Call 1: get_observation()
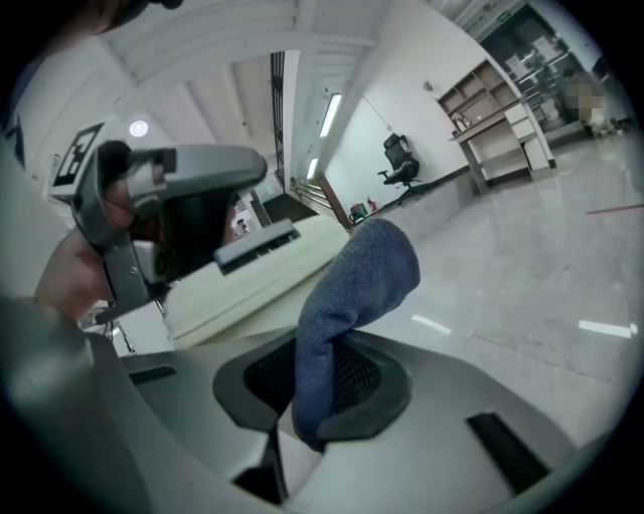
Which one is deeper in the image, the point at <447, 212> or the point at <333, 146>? The point at <333, 146> lies farther out.
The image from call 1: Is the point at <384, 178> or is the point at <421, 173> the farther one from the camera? Farther: the point at <384, 178>
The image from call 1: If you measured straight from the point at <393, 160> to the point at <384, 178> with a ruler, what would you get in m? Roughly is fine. 0.7 m
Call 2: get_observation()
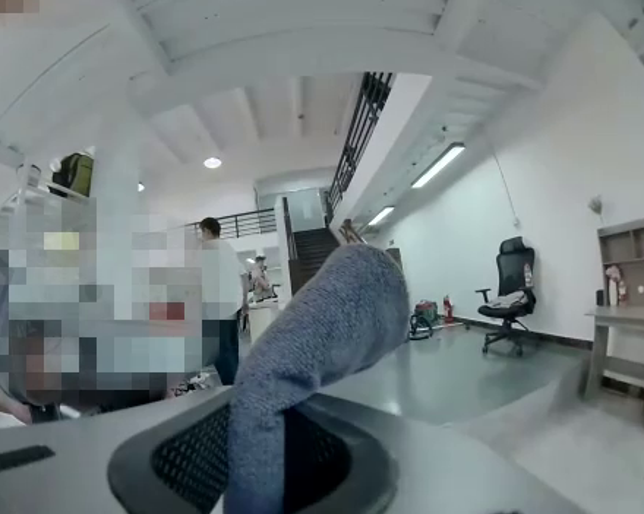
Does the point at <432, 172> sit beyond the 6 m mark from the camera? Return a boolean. False
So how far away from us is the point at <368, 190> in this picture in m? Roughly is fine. The point at <368, 190> sits about 3.9 m away.
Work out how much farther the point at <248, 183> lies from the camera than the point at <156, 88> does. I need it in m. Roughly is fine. That's about 6.0 m.
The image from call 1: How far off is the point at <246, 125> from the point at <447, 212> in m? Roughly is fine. roughly 7.7 m
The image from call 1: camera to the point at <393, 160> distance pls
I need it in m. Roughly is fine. Roughly 2.3 m from the viewpoint.
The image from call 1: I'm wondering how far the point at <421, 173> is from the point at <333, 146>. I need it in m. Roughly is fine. Somewhere around 2.8 m.
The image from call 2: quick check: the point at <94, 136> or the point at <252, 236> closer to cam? The point at <94, 136> is closer.
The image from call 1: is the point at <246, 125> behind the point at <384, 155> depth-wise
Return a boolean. True
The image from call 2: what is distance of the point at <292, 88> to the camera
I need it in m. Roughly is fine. Looks like 5.0 m.
